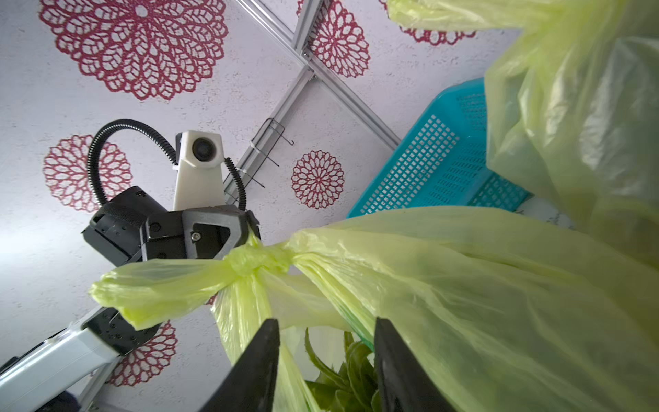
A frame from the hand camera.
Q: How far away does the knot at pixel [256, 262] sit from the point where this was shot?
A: around 14.1cm
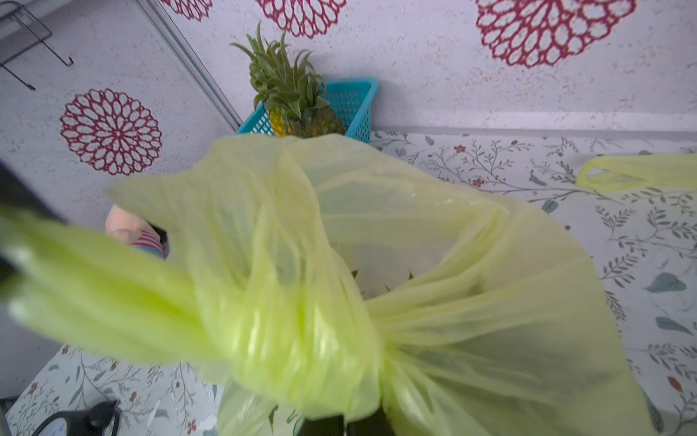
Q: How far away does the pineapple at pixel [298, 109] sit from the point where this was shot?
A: around 33.7cm
